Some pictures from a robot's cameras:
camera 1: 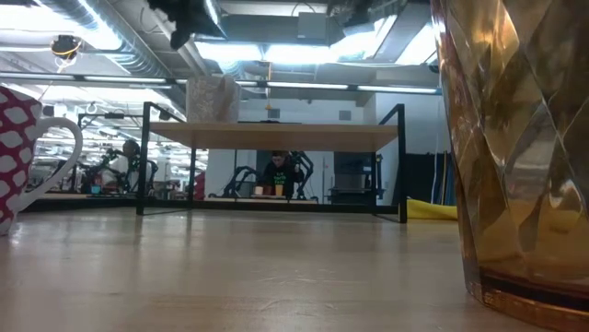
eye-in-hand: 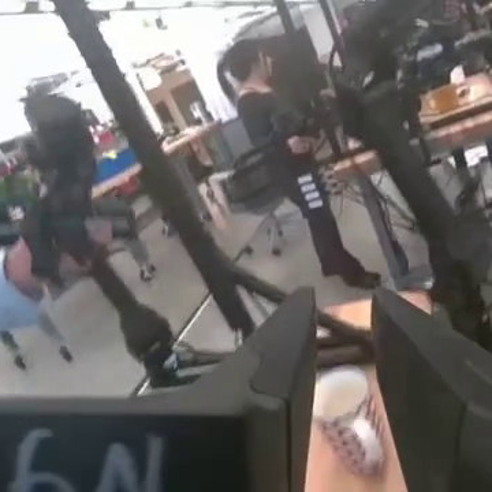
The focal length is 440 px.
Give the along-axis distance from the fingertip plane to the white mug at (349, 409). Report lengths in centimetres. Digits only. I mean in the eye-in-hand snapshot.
31.8
